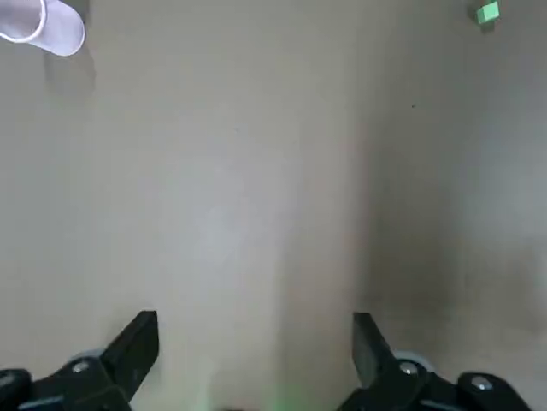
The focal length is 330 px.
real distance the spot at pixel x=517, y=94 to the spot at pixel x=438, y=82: 12.8 cm
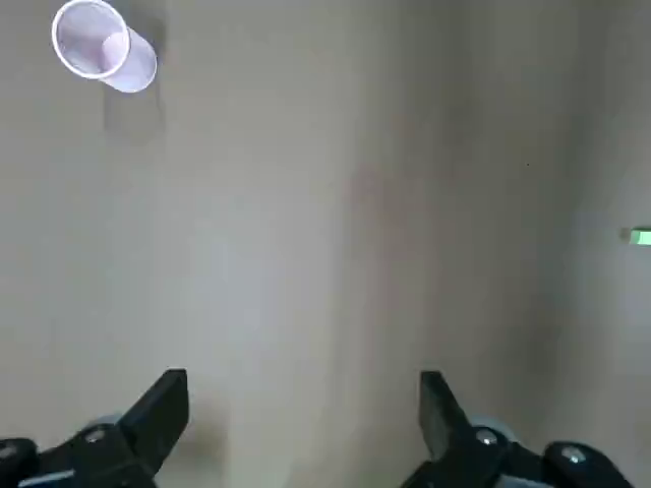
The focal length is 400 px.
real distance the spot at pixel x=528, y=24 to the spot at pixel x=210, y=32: 46.3 cm
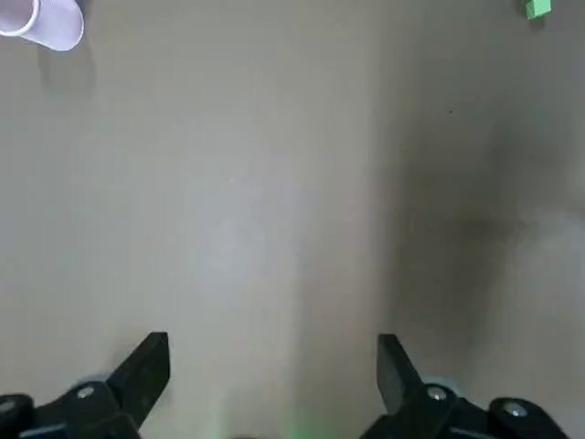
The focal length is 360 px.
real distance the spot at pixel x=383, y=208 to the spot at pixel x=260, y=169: 20.8 cm
